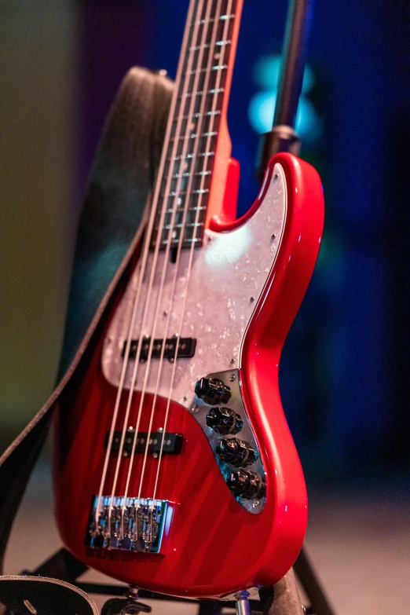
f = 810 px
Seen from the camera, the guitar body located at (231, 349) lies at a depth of 0.822 m.
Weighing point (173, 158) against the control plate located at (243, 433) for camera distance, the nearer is the control plate located at (243, 433).
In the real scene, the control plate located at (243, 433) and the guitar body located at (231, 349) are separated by 0.093 m, point to point.
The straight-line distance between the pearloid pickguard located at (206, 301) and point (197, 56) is 0.381 m.
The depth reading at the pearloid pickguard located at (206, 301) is 0.870 m.
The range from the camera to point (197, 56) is 1.070 m.
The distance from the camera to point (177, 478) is 0.805 m.
